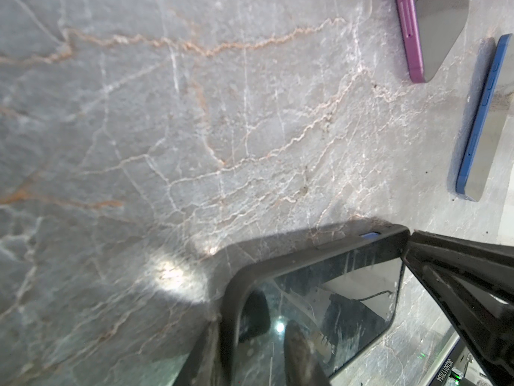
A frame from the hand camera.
Suppose this photo were printed on window glass so it reads correctly from indoors. Seen from indoors, is the blue-edged phone at (487, 121) to the left or right of the purple-edged phone at (407, 19)? Answer: Right
Which side edge of the image is the purple-edged phone at (407, 19) not nearer to than the blue-edged phone at (487, 121), right or left? Answer: Right
Under the rule 'ignore the blue-edged phone at (487, 121) unless it is the nearer of it and the purple-edged phone at (407, 19) to the lens', is the blue-edged phone at (487, 121) ignored? Answer: Yes
